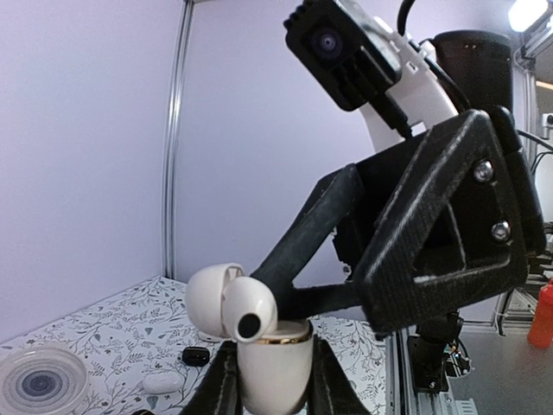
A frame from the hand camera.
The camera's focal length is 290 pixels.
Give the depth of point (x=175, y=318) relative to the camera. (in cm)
64.7
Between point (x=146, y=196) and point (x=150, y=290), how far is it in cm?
27.5
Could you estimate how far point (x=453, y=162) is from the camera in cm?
6.9
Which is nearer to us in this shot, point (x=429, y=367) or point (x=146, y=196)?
point (x=429, y=367)
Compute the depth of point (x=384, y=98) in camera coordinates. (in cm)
12.1
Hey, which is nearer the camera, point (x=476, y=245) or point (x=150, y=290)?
point (x=476, y=245)
